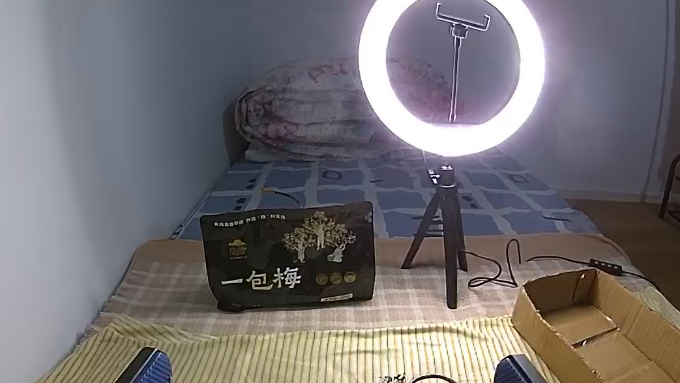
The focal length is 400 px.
Based on this photo, what's the distance between the box at (626, 363) and the black bag at (263, 257)? No need to be exact. Tell me briefly.
525 mm or so.
Looking at the black bag, how wide is it? No need to be exact. Tell me briefly.
Probably around 141 mm.
What is the true length of the black bag, not its size in pixels? No need to be exact. Tell me briefly.
236 mm, roughly.
